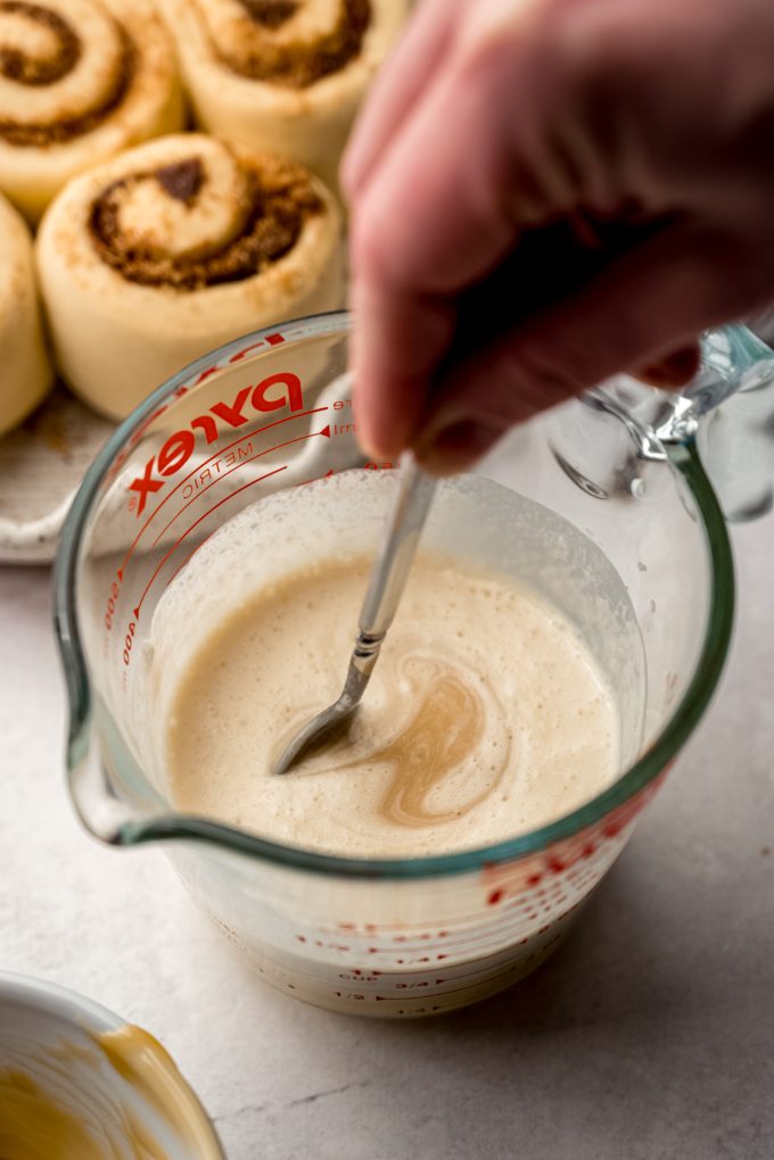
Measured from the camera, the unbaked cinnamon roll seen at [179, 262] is 44 centimetres away.
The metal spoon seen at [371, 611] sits 35 centimetres from the camera.
